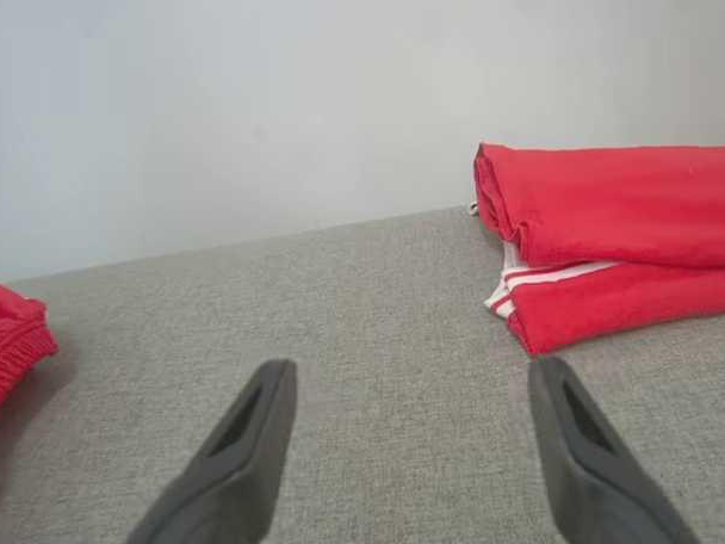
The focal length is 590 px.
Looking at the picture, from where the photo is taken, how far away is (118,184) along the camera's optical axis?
1.892 feet

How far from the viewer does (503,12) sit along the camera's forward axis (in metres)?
0.480

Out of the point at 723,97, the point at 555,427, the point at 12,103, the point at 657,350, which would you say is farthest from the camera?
the point at 12,103

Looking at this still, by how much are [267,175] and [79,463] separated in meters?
0.369

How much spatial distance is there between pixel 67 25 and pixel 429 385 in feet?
1.514

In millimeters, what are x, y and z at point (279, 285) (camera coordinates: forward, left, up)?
(330, 45, -8)

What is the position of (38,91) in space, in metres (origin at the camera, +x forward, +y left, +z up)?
(0.548, 0.271, 0.150)

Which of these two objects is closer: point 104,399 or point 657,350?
point 657,350

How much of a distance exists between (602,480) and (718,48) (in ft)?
1.689

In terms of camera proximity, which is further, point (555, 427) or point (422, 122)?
point (422, 122)

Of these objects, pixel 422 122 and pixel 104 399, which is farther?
pixel 422 122

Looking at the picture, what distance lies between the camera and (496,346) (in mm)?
233

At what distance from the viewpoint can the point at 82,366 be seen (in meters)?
0.291

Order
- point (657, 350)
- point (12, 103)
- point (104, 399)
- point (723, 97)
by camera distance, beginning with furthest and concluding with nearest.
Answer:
point (12, 103) → point (723, 97) → point (104, 399) → point (657, 350)

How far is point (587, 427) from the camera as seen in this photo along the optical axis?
0.290 feet

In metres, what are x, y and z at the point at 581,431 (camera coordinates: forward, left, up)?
(0.089, -0.035, -0.025)

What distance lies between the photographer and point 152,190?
1.892ft

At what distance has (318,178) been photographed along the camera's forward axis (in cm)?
55.5

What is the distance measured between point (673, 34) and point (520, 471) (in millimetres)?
436

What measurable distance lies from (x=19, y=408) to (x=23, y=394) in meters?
0.010

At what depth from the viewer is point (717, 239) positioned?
0.760ft

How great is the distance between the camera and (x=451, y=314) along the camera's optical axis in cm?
26.2
